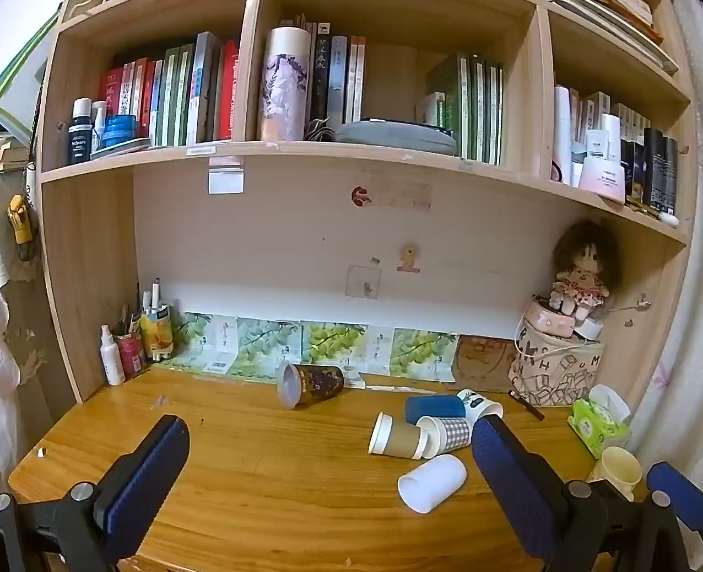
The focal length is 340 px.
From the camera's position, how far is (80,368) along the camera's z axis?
493 mm

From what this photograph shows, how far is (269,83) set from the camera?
369mm

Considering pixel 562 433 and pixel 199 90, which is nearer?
pixel 199 90

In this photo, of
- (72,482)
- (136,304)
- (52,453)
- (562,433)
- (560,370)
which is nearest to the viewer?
(72,482)

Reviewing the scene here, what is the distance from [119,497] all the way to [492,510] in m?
0.511

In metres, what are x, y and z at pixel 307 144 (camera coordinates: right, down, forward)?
(-0.049, -0.165, 0.369)

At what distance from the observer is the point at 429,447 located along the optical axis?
48.2cm

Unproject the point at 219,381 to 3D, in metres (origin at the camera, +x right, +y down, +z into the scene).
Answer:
(-0.276, 0.197, 0.653)

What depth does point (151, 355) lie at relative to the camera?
2.200 ft

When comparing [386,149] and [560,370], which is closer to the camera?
[386,149]

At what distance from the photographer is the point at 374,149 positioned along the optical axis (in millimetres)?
369

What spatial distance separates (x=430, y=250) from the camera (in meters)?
0.705

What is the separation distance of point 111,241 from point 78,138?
25.6cm

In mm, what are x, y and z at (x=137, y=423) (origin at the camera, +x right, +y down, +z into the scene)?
(-382, 239, 482)

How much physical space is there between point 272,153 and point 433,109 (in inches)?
12.86

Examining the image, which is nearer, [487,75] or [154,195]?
[487,75]

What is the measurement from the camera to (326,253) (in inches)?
27.90

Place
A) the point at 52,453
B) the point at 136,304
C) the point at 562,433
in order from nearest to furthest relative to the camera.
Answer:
1. the point at 52,453
2. the point at 562,433
3. the point at 136,304

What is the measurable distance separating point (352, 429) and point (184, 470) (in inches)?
11.66

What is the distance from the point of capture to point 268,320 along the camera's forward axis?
2.456 ft

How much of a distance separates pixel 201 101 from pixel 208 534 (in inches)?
25.17

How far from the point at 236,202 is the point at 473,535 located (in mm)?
737

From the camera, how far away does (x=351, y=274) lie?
2.367 ft
